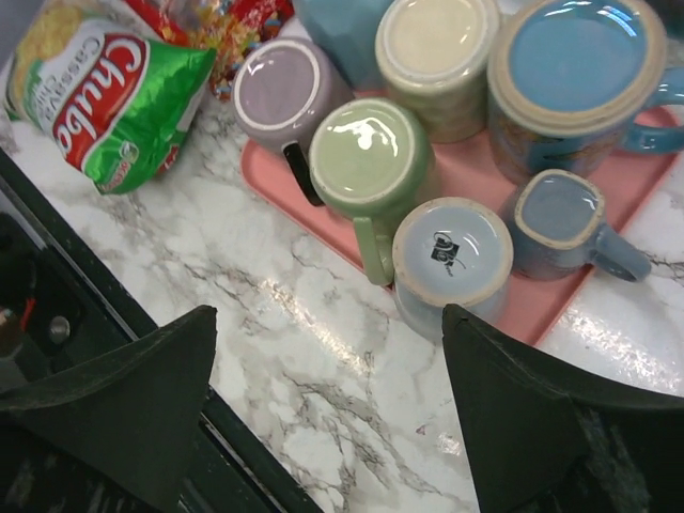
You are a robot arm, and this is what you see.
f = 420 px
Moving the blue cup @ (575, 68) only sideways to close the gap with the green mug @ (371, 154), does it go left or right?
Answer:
Left
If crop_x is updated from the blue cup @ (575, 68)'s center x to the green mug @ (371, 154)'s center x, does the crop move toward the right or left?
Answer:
Left
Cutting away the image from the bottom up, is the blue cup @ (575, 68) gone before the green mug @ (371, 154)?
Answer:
No
